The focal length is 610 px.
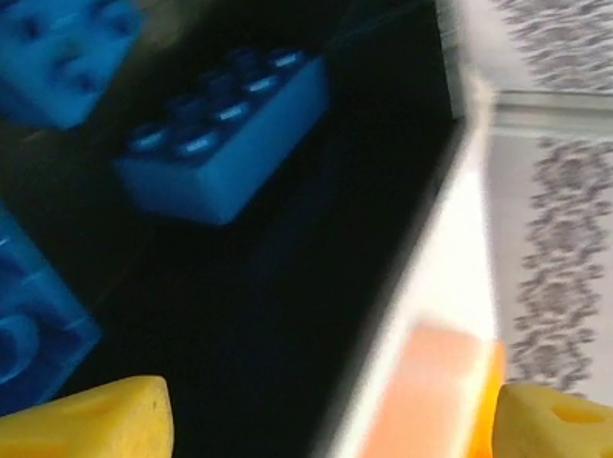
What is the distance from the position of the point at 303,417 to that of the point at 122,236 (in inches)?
2.99

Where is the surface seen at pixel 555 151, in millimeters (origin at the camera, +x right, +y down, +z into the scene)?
(243, -76, 581)

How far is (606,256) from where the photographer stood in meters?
0.555

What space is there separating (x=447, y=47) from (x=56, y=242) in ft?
0.388

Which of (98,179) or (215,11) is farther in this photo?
(215,11)

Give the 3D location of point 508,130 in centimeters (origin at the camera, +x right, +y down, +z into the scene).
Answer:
(20.3, -9.9, 59.7)

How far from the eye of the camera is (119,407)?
0.266 feet

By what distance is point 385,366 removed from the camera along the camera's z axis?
15.4 centimetres

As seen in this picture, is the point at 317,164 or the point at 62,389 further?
the point at 317,164

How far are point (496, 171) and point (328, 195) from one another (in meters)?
0.471

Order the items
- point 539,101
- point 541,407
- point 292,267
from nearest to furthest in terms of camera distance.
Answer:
point 541,407, point 292,267, point 539,101

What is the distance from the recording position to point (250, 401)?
137 mm

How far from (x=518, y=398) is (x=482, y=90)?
471mm

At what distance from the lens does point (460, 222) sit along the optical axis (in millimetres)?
219

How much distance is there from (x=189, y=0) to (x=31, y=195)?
7.5cm

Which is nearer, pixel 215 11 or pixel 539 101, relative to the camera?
pixel 215 11

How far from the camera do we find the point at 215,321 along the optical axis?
6.08 inches

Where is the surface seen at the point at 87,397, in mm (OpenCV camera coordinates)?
(-30, 23, 86)

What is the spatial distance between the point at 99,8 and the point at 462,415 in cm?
20.5

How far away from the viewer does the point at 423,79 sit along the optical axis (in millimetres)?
181

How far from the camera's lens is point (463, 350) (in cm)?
26.8

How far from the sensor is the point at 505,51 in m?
0.468

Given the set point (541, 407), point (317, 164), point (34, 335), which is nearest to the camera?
point (541, 407)
